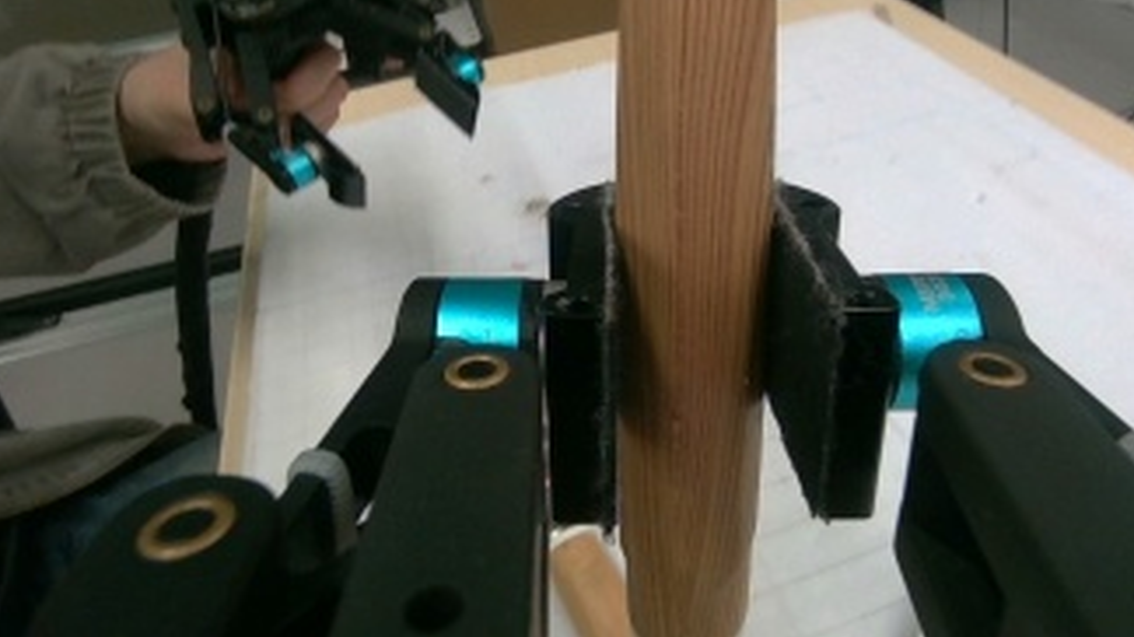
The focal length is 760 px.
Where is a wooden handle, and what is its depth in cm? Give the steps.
Pixel: (694, 194)
Endpoints: (619, 218), (769, 221)
Size in pixels = sqrt((769 - 619)^2 + (221 - 218)^2) = 150 px
True size ≈ 1.7 cm
Depth = focal length * true size / size in pixels = 760 * 1.7 / 150 = 8.6 cm
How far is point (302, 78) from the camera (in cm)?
36.3
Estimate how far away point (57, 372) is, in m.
1.316
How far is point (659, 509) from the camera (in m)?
0.095
